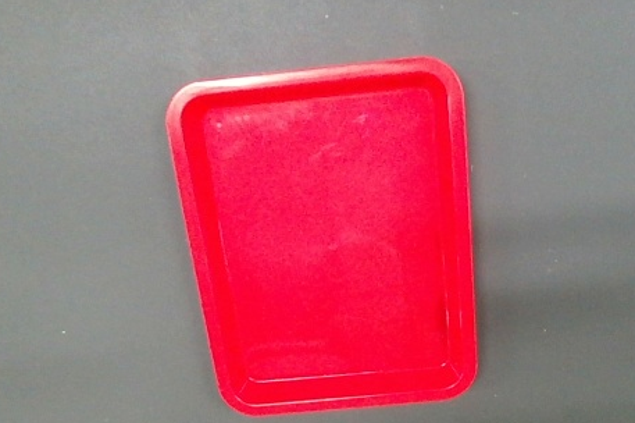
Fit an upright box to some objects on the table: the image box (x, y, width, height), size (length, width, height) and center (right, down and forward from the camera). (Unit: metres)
red plastic tray: [167, 57, 310, 358]; [0.329, 0.265, 0.025]; [0.015, 0.036, 0.524] m

